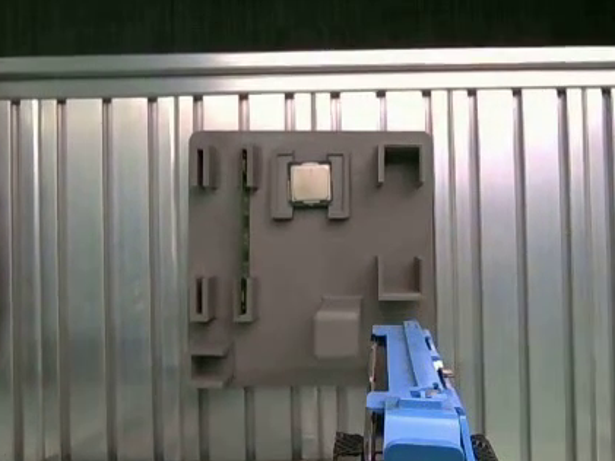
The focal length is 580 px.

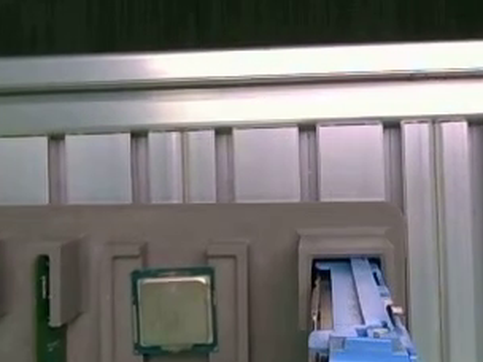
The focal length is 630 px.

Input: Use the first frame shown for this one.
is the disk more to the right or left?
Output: Right.
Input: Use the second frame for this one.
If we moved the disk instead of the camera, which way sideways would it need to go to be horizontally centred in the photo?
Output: Left.
